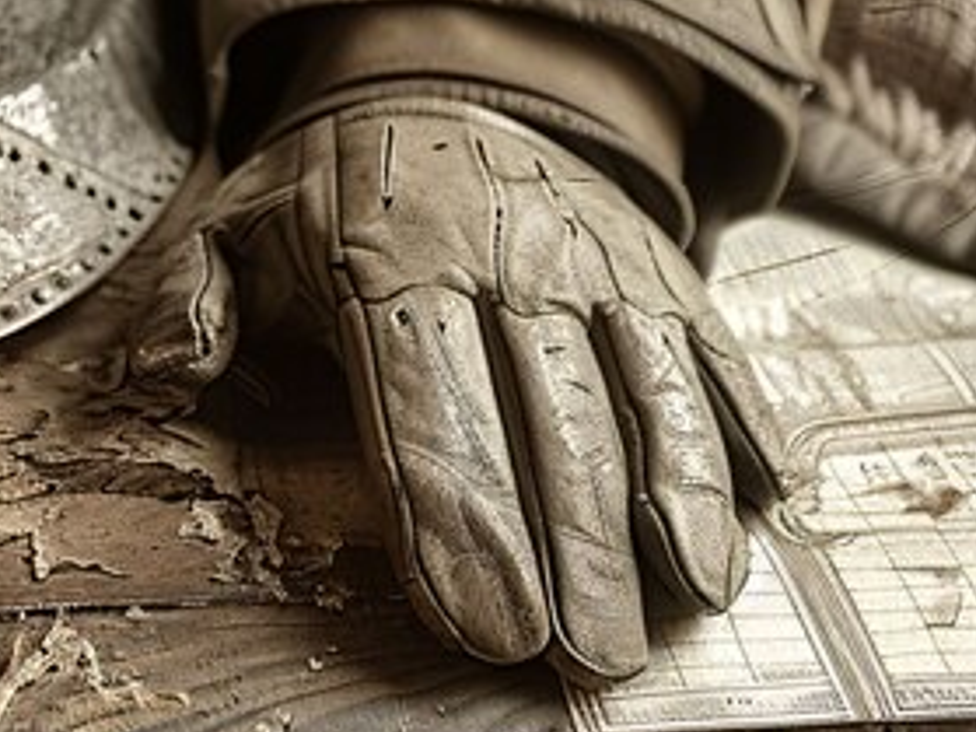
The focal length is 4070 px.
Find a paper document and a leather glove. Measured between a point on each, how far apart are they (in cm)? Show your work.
Paper document: pixel (900, 502), depth ≈ 94.7 cm
Leather glove: pixel (494, 369), depth ≈ 92.3 cm
Gap across the image ≈ 10.3 cm
Depth gap = 94.7 - 92.3 = 2.4 cm
Total distance = √(gap across the image² + depth gap²) = √(10.3² + 2.4²) = 10.6 cm
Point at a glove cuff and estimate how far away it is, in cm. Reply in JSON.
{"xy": [491, 75], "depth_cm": 100.1}
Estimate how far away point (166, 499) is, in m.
0.937
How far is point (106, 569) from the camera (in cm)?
91.6
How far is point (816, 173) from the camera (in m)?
1.077
